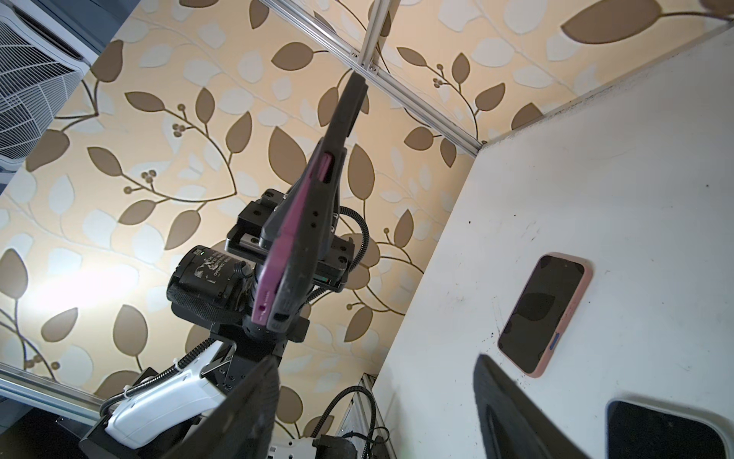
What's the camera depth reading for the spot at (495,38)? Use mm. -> The depth is 503 mm.
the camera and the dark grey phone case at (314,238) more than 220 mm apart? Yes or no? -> No
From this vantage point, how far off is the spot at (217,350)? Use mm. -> I'd estimate 289 mm.
